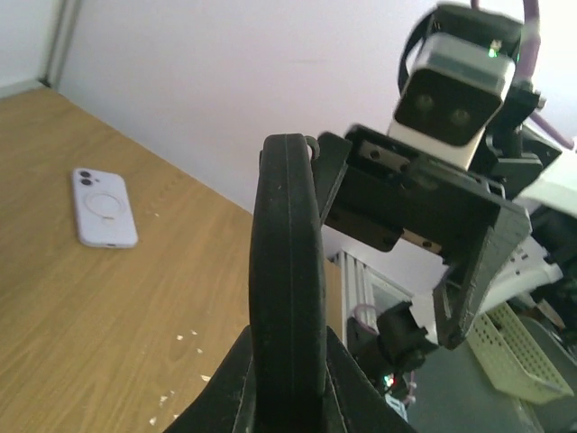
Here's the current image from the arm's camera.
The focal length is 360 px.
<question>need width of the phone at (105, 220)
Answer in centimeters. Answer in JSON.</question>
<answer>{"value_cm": 7.6}</answer>
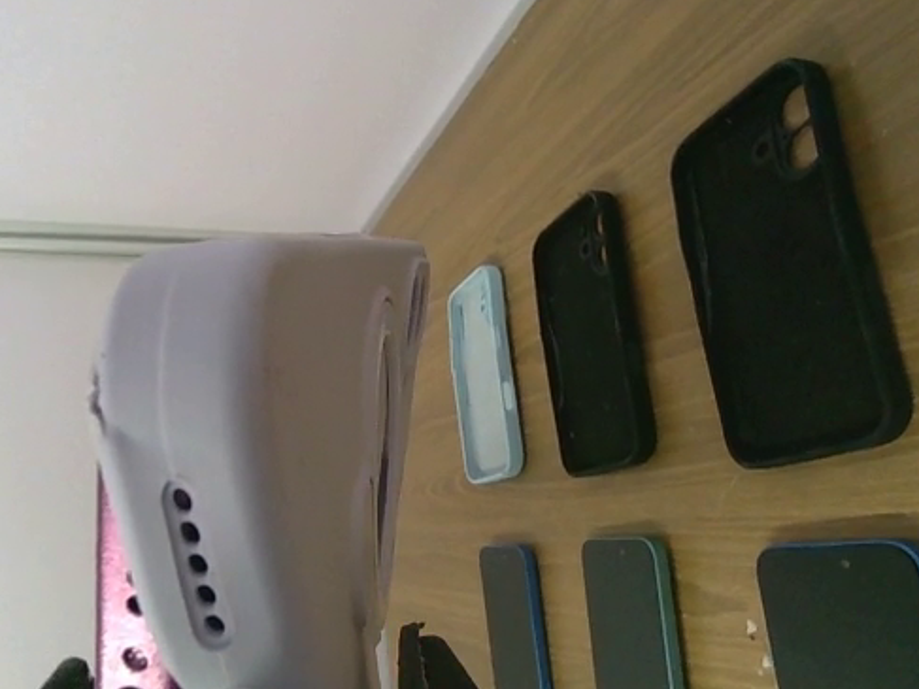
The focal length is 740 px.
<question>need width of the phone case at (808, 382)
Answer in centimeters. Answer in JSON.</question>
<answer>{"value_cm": 7.5}</answer>
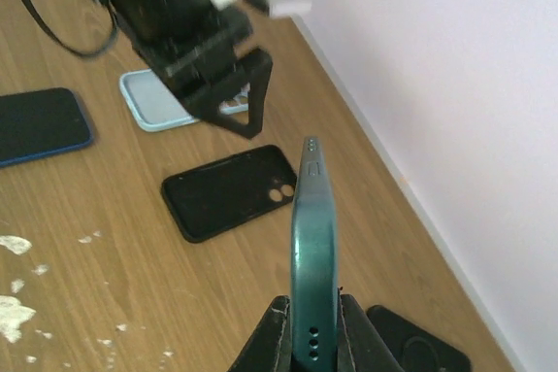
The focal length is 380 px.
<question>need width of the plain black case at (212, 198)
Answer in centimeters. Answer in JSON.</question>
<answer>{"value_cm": 7.7}</answer>
